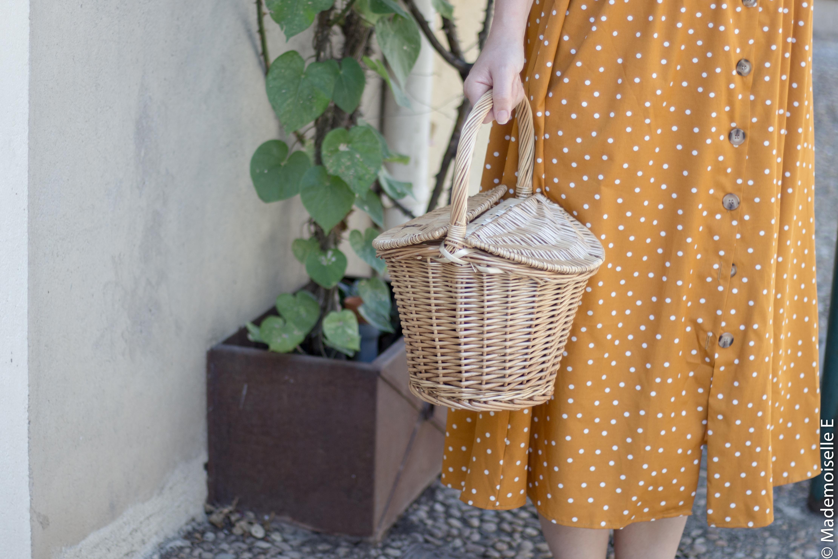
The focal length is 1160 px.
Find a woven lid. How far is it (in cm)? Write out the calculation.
Position in the image: (504, 220)
Opposite edges: (383, 233), (601, 245)
Span in the image = √((601 - 383)² + (245 - 233)²) = 218 px
Physical span ≈ 28.6 cm
Distance from the camera = focal length · physical span / span in the image = 1160 · 28.6 / 218 = 152.2 cm
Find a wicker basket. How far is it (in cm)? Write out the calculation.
Position in the image: (489, 285)
Opposite edges: (473, 408), (524, 101)
Span in the image = √((524 - 473)² + (408 - 101)²) = 311 px
Physical span ≈ 40.6 cm
Distance from the camera = focal length · physical span / span in the image = 1160 · 40.6 / 311 = 151.4 cm
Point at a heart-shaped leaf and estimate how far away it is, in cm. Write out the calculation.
Position in the image: (299, 89)
Opposite edges: (283, 126), (312, 62)
Span in the image = √((312 - 283)² + (126 - 62)²) = 70 px
Physical span ≈ 11.9 cm
Distance from the camera = focal length · physical span / span in the image = 1160 · 11.9 / 70 = 197.2 cm
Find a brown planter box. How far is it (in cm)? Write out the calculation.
Position in the image: (318, 437)
Opposite edges: (207, 407), (438, 468)
Span in the image = √((438 - 207)² + (468 - 407)²) = 239 px
Physical span ≈ 44.3 cm
Distance from the camera = focal length · physical span / span in the image = 1160 · 44.3 / 239 = 215.0 cm
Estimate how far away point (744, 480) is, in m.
1.68
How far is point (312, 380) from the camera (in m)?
2.11
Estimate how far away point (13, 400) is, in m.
1.69
